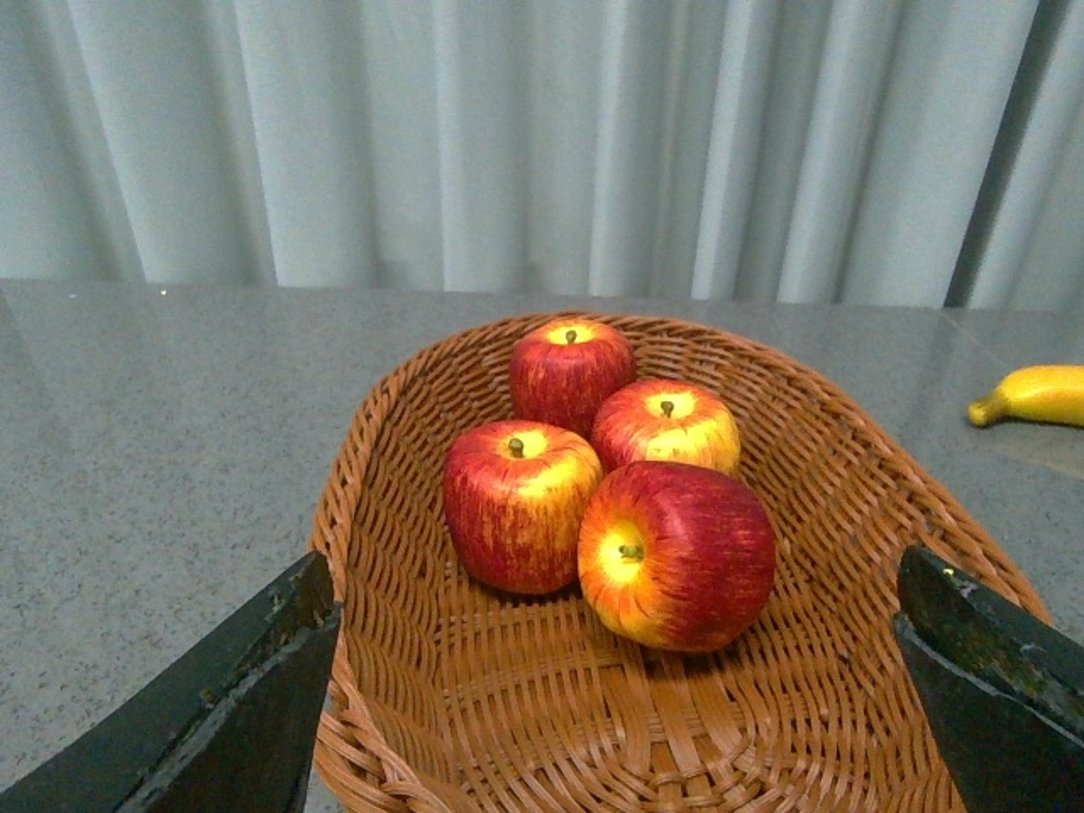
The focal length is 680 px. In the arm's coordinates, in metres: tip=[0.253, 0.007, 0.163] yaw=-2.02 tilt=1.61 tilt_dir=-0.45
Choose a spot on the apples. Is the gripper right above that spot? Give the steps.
Apples: at (678, 549)
Going straight down, the gripper lands: below the picture
Gap right in the picture ≈ 0.037 m
Gap up in the picture ≈ 0.096 m
Picture right, in the arm's axes = (cos(yaw), sin(yaw)) = (cos(-2.02), sin(-2.02)) = (-0.434, -0.901)
Picture up, in the arm's axes = (-sin(yaw), cos(yaw)) = (0.901, -0.434)
Move = gap right * picture right + gap up * picture up = 0.037 * (-0.434, -0.901) + 0.096 * (0.901, -0.434) = (0.070, -0.075) m
Target = tip + move = (0.253, 0.007) + (0.070, -0.075) = (0.323, -0.068) m
Length of the move = sqrt(0.070^2 + (-0.075)^2) = 0.103 m
Lined up (within 0.02 m)? 0.103 >= 0.02, so no
